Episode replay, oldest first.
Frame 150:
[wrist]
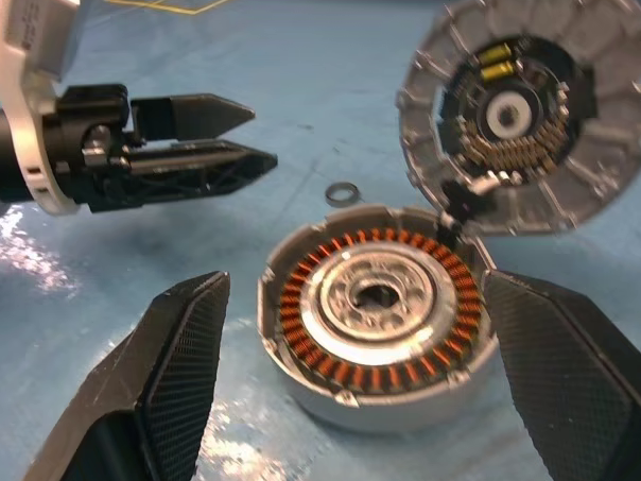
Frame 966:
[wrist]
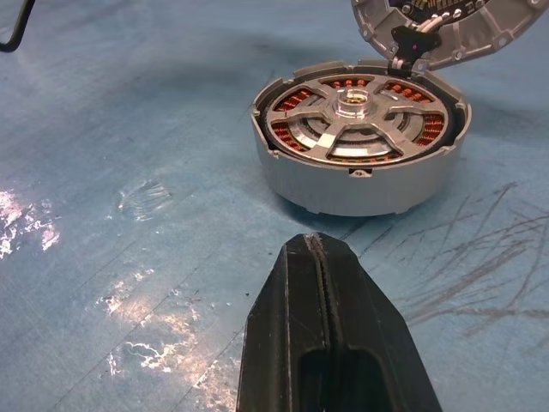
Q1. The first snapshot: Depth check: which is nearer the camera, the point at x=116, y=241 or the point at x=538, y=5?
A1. The point at x=538, y=5

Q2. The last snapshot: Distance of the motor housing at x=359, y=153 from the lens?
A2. 14.2 cm

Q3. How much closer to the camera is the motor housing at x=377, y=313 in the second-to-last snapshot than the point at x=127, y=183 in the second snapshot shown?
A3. 3.0 cm

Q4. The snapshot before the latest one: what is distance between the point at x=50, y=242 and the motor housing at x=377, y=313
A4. 24.1 cm

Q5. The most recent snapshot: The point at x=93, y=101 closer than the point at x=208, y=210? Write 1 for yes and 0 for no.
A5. 0

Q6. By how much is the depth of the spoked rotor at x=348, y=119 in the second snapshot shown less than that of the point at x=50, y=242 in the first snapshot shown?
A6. 12.8 cm

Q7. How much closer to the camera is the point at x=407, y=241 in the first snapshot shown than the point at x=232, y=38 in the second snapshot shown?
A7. 14.4 cm

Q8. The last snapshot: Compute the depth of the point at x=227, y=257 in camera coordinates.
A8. 14.6 cm

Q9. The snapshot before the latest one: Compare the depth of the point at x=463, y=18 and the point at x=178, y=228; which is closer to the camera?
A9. The point at x=463, y=18

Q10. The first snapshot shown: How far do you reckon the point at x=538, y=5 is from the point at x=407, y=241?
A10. 9.2 cm

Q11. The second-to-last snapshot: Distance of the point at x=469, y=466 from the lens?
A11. 15.3 cm

